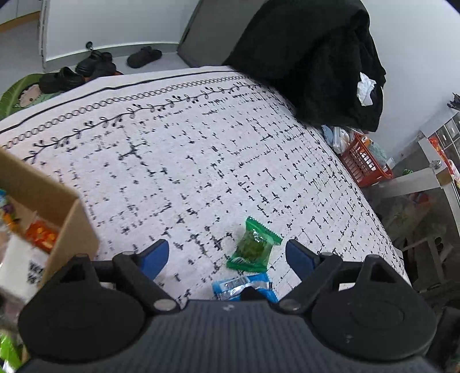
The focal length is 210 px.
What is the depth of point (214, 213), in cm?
25.0
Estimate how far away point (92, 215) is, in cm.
18.9
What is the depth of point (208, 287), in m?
0.204
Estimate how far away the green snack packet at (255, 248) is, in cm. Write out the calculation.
Physical size ≈ 5.4 cm
Edges: (245, 271), (265, 227)
Size in pixels = sqrt((265 - 245)^2 + (271 - 227)^2) = 48 px
Distance = focal length * physical size / size in pixels = 210 * 5.4 / 48 = 23.6 cm
